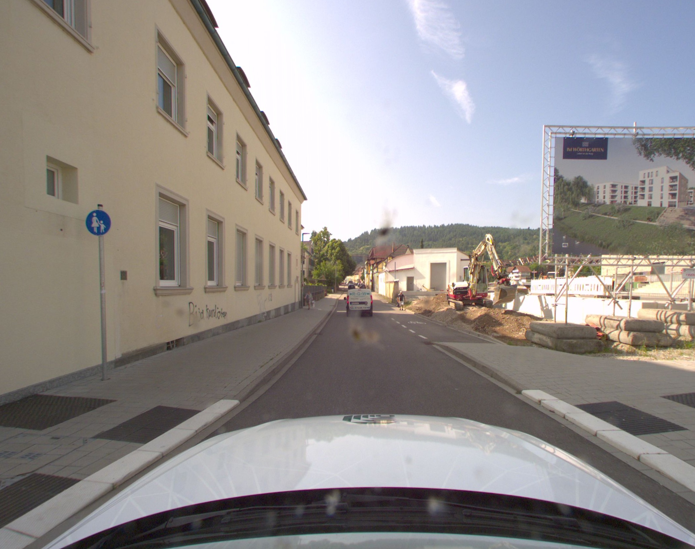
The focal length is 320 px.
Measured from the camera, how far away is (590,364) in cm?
570

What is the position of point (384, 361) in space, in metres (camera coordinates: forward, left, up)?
(7.12, -0.85, -1.96)

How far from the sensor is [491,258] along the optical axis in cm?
1549

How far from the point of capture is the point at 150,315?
718 centimetres

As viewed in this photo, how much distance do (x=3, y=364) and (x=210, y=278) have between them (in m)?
6.61

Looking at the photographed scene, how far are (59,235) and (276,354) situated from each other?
14.4ft

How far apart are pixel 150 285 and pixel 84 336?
74.3 inches

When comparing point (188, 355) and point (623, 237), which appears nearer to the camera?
point (188, 355)

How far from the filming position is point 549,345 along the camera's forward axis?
8.06 metres

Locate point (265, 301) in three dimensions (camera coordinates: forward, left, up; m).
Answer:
(16.25, 4.10, -1.40)

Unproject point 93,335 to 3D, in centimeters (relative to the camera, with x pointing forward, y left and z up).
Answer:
(563, 432, -105)

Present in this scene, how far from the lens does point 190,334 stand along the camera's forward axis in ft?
29.0

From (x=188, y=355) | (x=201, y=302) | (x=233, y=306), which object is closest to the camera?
(x=188, y=355)

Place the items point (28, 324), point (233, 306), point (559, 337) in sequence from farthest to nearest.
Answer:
point (233, 306), point (559, 337), point (28, 324)

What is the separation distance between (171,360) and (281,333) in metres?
4.97

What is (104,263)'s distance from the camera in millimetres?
5687

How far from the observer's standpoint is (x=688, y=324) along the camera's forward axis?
292 inches

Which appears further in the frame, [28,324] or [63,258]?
[63,258]

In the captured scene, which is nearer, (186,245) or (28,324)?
(28,324)

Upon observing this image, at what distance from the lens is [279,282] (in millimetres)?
19372

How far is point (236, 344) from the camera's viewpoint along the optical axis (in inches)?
347

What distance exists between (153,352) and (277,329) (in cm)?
543

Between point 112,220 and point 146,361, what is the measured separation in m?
2.90
